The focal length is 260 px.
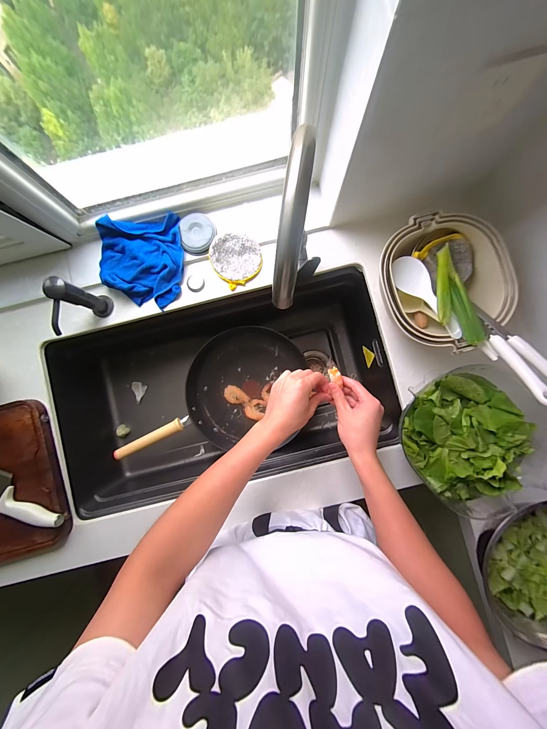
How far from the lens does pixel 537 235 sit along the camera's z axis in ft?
1.590

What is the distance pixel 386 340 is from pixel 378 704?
486mm

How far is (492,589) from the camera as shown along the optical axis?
1.605 ft

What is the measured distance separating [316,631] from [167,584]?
0.562 feet

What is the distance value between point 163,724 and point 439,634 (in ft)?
0.790

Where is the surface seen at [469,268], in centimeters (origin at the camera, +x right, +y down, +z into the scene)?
(36.3, -17.9, 49.0)

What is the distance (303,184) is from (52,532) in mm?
760

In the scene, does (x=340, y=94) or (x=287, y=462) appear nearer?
(x=340, y=94)

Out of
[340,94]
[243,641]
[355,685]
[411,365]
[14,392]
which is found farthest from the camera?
[14,392]

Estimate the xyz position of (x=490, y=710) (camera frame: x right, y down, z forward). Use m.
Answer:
(0.161, 0.255, 0.195)

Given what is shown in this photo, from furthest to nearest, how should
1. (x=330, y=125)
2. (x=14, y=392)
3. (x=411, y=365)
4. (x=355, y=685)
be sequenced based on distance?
(x=14, y=392) > (x=411, y=365) > (x=330, y=125) > (x=355, y=685)

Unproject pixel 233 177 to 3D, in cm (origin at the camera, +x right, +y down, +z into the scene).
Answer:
(-8.1, -38.1, 53.9)

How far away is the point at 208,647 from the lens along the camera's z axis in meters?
0.247

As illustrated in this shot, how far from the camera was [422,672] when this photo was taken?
22.2cm

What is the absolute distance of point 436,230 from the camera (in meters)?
0.485

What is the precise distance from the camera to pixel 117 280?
1.762ft

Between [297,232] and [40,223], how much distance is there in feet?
1.890

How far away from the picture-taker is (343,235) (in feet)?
1.843

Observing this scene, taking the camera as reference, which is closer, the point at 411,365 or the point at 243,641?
the point at 243,641

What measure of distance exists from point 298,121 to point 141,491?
82.5 centimetres

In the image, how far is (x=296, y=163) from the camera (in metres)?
0.224

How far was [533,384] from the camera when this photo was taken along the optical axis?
38.6 cm
